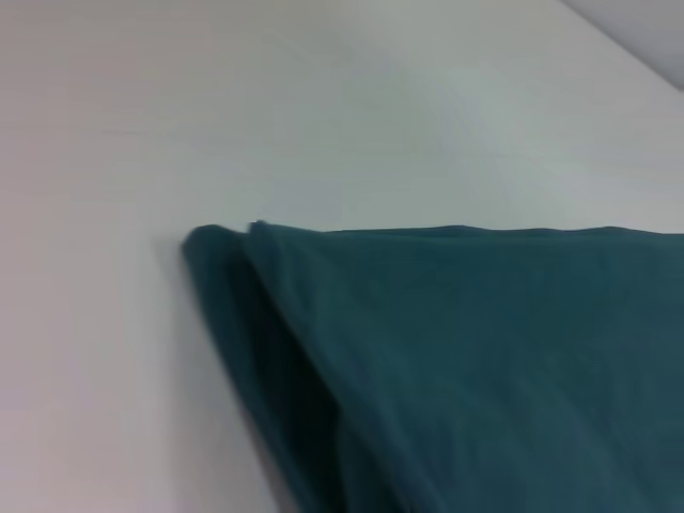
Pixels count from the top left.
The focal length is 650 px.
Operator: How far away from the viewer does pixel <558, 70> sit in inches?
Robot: 29.6 in
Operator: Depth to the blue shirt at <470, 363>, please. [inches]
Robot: 11.9 in
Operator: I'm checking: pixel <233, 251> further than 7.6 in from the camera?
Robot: Yes
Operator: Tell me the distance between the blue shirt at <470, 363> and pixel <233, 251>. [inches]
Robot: 4.8 in
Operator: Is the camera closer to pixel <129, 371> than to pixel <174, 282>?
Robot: Yes
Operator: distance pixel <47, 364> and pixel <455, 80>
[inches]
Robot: 18.6 in
